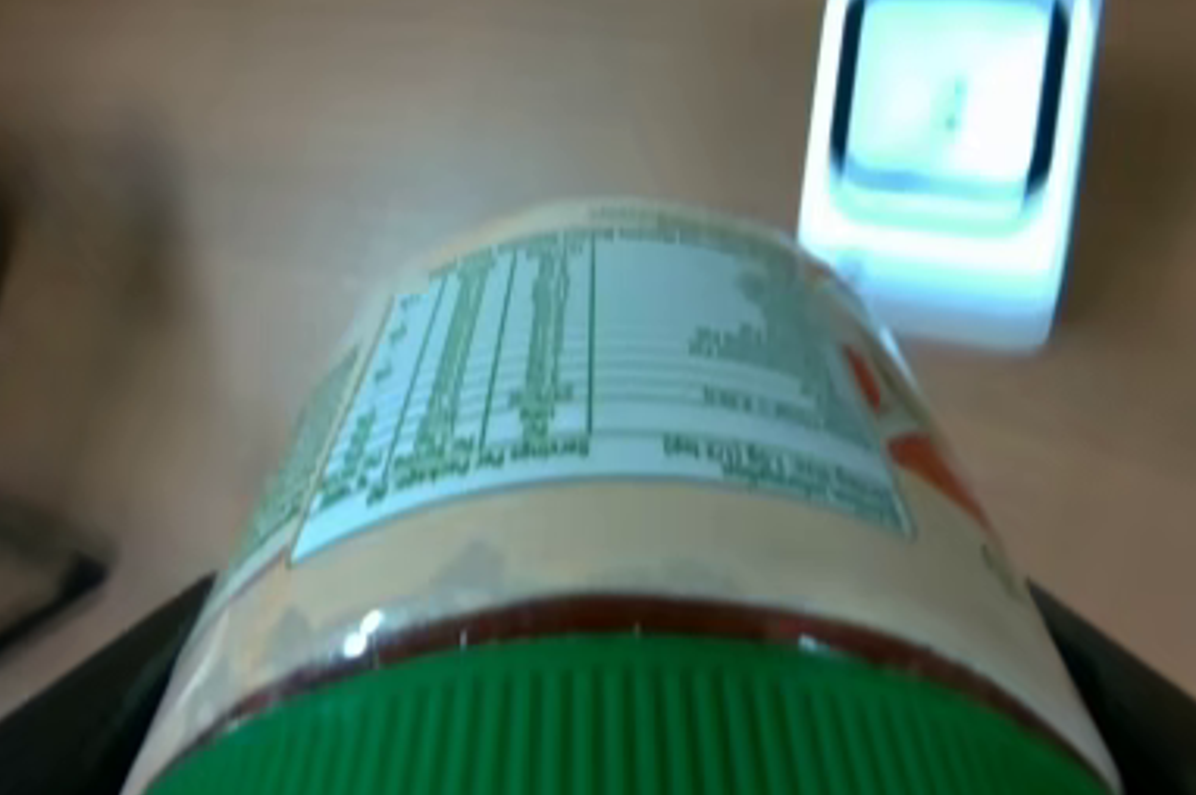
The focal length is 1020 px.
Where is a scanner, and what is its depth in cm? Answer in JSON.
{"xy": [959, 117], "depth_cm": 33.9}
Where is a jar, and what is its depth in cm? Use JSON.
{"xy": [630, 511], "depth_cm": 5.9}
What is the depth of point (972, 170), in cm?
33.7
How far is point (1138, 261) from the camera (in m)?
0.368
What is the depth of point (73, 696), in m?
0.068
